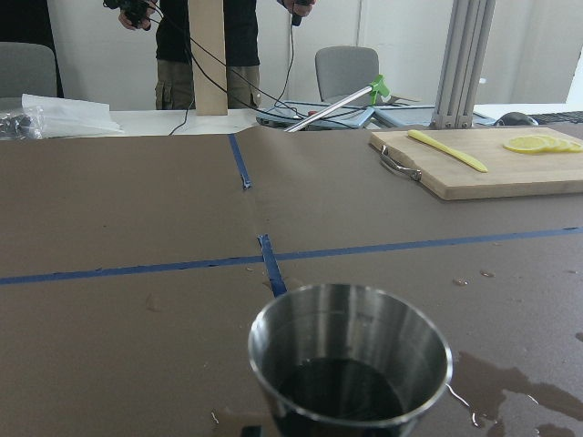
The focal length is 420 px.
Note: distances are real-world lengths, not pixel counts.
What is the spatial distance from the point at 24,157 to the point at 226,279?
424 millimetres

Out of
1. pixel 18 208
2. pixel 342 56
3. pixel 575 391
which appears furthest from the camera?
pixel 342 56

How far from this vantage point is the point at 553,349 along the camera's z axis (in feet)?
0.881

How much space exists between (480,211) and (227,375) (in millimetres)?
332

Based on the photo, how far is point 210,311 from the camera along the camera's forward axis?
29.4 cm

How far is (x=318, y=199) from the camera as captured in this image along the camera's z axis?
0.473m

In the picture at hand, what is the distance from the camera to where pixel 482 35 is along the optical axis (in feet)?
2.252

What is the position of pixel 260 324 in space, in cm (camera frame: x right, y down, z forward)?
(-1.0, 3.4, 13.9)

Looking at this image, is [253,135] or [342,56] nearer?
[253,135]

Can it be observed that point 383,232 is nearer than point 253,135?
Yes

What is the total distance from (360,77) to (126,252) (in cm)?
217.6

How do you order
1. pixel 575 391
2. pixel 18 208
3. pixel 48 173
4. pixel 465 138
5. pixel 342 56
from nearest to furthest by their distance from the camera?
pixel 575 391
pixel 18 208
pixel 48 173
pixel 465 138
pixel 342 56

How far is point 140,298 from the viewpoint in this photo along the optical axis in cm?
30.7

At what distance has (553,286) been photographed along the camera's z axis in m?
0.332

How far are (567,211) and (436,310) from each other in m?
0.260

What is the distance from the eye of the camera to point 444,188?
1.550ft

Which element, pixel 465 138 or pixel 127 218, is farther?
pixel 465 138

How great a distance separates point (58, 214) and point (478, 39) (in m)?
0.665

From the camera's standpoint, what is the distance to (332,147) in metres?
0.648

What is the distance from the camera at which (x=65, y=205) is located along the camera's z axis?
17.53 inches

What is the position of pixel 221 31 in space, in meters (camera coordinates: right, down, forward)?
(-0.195, -0.526, 1.175)

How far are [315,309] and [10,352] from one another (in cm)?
21.2

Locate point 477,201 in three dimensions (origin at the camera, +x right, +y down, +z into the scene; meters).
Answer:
(0.209, -0.022, 0.476)
